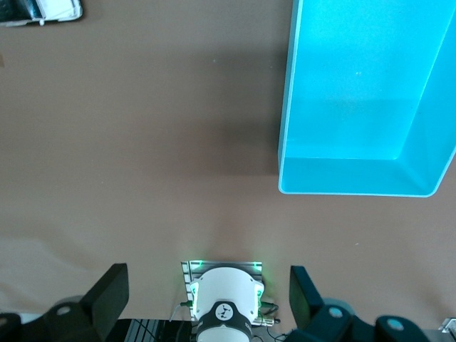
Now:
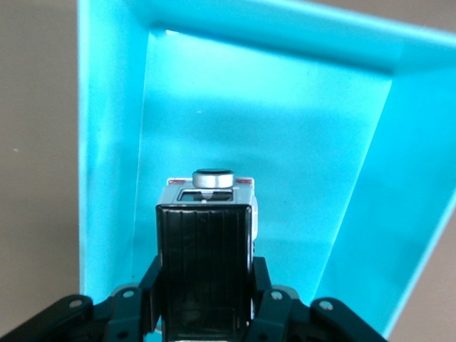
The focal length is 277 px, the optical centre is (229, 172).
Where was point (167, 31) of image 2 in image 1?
out of view
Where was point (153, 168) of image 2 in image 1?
[299, 58]
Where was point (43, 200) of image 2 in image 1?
[230, 91]
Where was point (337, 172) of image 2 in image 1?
[426, 40]
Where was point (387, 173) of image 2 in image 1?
out of view
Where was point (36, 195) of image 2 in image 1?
[226, 88]
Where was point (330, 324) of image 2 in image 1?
on the gripper
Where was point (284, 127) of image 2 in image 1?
[388, 12]
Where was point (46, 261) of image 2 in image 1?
[230, 133]
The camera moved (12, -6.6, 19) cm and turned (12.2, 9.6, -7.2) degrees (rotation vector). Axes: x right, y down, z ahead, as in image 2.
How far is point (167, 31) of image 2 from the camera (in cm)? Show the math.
Same point in image 1: out of view, so can't triangulate
Depth ~ 22.5 cm
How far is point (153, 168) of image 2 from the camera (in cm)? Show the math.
Same point in image 1: (299, 58)
Lens distortion: small
With the camera's turn undone = (299, 58) rotated by (-12.2, -9.6, 7.2) degrees = (258, 130)
Shift in x = 258 - 153 = 105 px
Pixels from centre = 258 - 229 = 29 px
Depth = (focal length * move right - pixels from centre * move ahead) / shift = (277 * 12 - 29 * 19) / 105 = (3324 - 551) / 105 = 2773 / 105 = 26.4 cm
